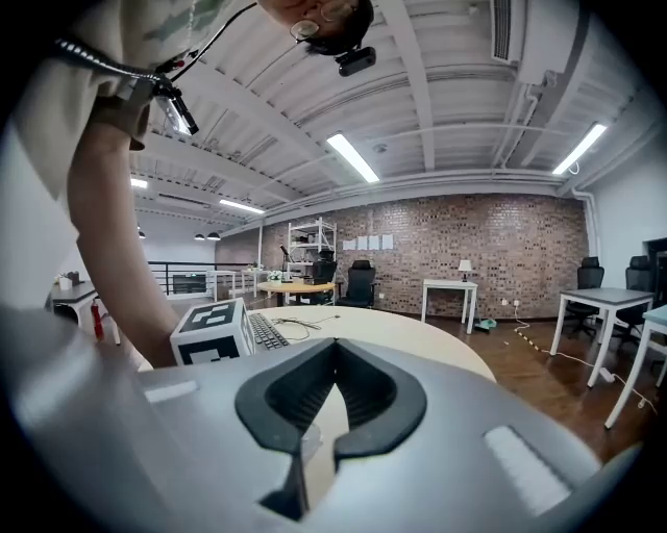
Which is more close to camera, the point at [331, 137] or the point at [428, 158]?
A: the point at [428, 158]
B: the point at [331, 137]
B
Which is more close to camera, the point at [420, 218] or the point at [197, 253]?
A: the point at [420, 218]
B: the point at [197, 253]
A
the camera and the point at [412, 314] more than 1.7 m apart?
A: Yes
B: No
A
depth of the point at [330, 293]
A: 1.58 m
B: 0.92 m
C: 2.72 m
C
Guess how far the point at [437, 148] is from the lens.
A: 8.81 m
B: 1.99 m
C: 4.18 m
B
